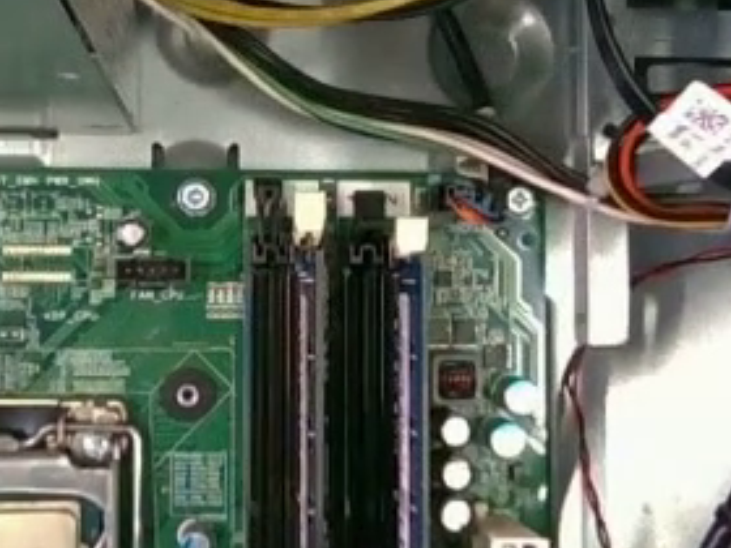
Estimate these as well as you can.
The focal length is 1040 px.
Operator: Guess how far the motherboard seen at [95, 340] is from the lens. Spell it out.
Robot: Twenty-two centimetres.
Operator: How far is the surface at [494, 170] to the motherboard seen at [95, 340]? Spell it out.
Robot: Ten centimetres.
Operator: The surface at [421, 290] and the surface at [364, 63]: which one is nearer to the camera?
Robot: The surface at [421, 290].
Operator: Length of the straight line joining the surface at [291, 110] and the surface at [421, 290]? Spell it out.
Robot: Six centimetres.
